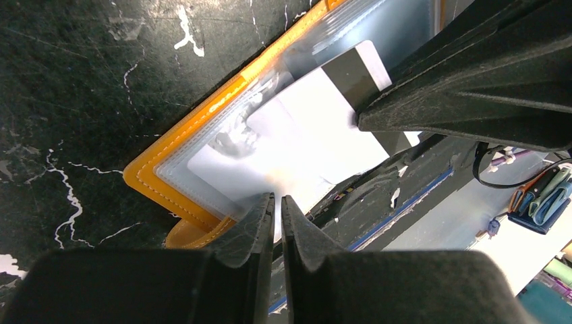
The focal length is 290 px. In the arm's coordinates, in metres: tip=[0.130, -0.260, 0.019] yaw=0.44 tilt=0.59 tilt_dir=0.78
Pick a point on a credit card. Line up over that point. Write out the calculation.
Credit card: pixel (317, 128)
Spot straight below the gripper: (266, 187)
Error right in the image ≈ 0.020 m
Error up in the image ≈ 0.038 m
Image right, in the arm's axes = (cos(yaw), sin(yaw)) = (cos(0.44), sin(0.44)) = (0.905, 0.426)
Image up, in the arm's axes = (-sin(yaw), cos(yaw)) = (-0.426, 0.905)
Move = error right × image right + error up × image up = 0.020 × (0.905, 0.426) + 0.038 × (-0.426, 0.905) = (0.002, 0.043) m
New position = tip + move = (0.130, -0.260) + (0.002, 0.043) = (0.132, -0.217) m
Length of the move = √(0.002² + 0.043²) = 0.043 m
Lined up already (within 0.02 m)? 0.043 ≥ 0.02, so no
